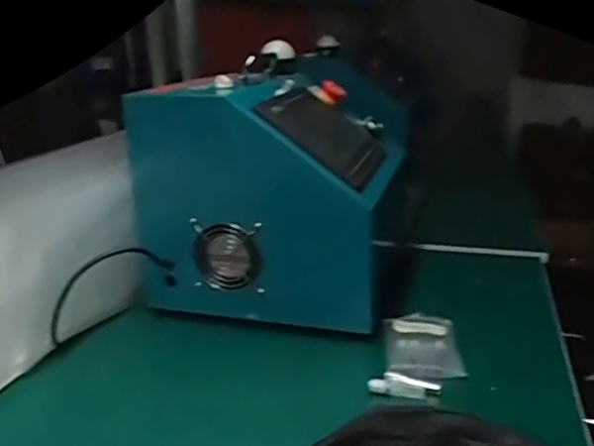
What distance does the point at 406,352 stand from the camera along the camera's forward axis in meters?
0.640

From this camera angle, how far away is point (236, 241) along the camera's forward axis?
2.251 feet

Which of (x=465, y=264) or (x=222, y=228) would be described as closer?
(x=222, y=228)

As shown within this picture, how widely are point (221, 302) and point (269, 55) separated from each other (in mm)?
338

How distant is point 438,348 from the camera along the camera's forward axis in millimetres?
642

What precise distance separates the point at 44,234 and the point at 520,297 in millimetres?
652

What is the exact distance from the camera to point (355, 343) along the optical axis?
68.0 cm

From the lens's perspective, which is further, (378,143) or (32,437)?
(378,143)

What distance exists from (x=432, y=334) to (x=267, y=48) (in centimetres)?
45.3

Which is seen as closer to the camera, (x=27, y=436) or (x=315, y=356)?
(x=27, y=436)

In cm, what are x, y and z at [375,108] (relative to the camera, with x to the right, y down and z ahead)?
(16.2, -23.6, 121.6)

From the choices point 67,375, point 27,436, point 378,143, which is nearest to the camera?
point 27,436

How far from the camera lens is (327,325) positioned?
0.686 m

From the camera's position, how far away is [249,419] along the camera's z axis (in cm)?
64.1

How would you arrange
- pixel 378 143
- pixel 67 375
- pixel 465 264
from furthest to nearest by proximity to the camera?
pixel 465 264 > pixel 378 143 > pixel 67 375

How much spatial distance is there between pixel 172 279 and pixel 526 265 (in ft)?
1.705

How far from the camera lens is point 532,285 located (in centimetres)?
84.1

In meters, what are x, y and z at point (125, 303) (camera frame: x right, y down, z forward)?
(-0.215, 0.101, 0.739)

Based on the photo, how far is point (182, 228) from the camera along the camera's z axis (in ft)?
2.292

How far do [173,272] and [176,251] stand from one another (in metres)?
0.029

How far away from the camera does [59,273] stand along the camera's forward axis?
640 millimetres

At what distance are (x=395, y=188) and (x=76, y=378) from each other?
53.4 centimetres

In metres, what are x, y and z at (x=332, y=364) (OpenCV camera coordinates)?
(0.039, 0.157, 0.659)
